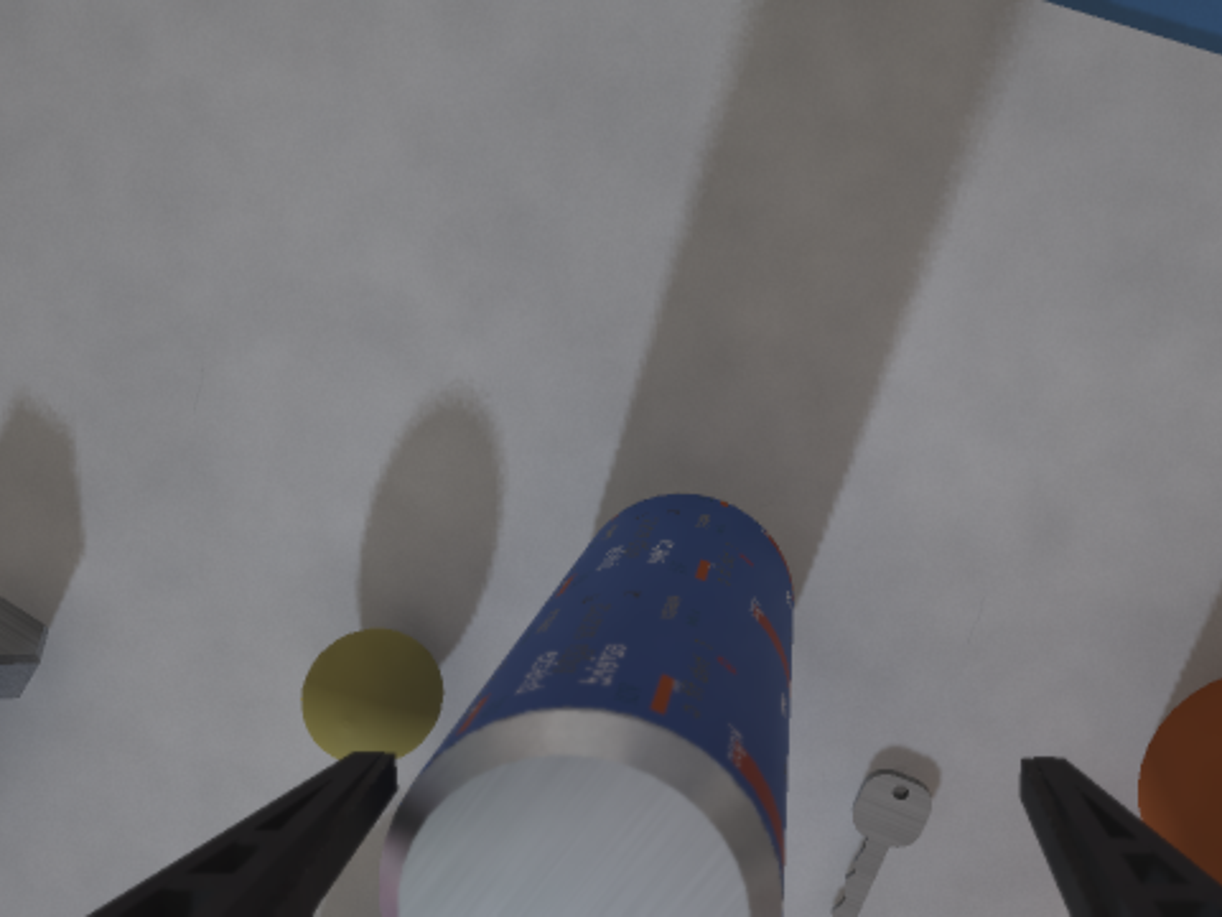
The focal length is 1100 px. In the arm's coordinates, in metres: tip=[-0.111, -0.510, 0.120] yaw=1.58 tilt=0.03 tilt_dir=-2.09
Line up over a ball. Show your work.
Ball: at (372, 694)
Going straight down, the gripper lands at: (748, 555)
Gap right in the picture ≈ -0.083 m
Gap up in the picture ≈ -0.026 m
Picture right, in the arm's axes = (cos(yaw), sin(yaw)) = (cos(1.58), sin(1.58)) = (-0.009, 1.000)
Picture up, in the arm's axes = (-sin(yaw), cos(yaw)) = (-1.000, -0.009)
Move = gap right · picture right + gap up · picture up = -0.083 · (-0.009, 1.000) + (-0.026) · (-1.000, -0.009) = (0.027, -0.083) m
New position = tip + move = (-0.111, -0.510) + (0.027, -0.083) = (-0.084, -0.593) m
Length of the move = √(0.027² + (-0.083)²) = 0.087 m
Lined up before moving (within 0.02 m)? 0.087 ≥ 0.02, so no
